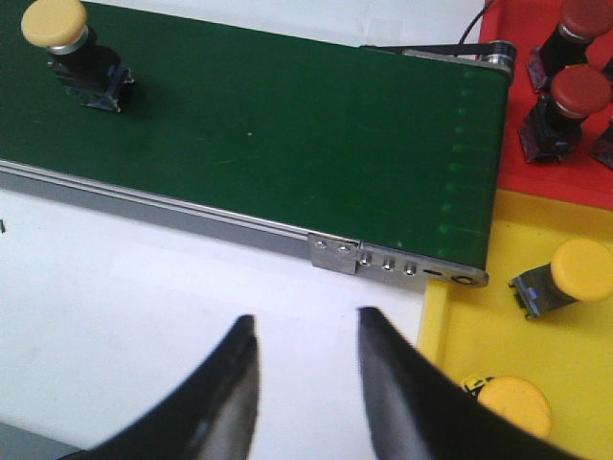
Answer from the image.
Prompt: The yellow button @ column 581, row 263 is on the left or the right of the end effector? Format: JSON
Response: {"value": "right"}

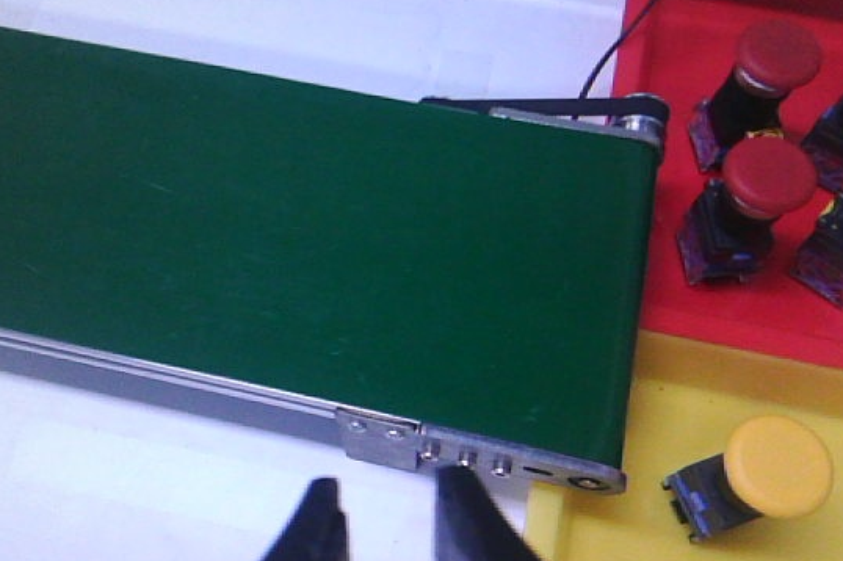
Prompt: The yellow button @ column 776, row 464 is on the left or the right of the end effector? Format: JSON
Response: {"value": "right"}

